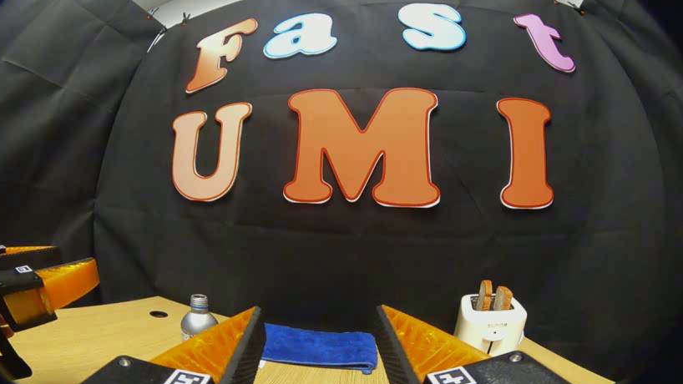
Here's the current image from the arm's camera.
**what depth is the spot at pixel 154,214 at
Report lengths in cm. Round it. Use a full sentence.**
In camera coordinates, the spot at pixel 154,214 has a depth of 65 cm.

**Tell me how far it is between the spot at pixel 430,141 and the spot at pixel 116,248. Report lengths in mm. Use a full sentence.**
The actual distance between the spot at pixel 430,141 and the spot at pixel 116,248 is close to 1003 mm.

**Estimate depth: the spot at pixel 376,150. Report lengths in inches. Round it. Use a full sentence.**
The spot at pixel 376,150 sits 23 in from the camera.

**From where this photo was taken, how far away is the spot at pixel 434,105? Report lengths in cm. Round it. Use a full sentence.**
The distance from the camera to the spot at pixel 434,105 is 56 cm.

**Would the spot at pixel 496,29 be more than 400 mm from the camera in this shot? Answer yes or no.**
yes

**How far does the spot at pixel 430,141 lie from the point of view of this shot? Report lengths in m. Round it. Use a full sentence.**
The depth of the spot at pixel 430,141 is 0.56 m.

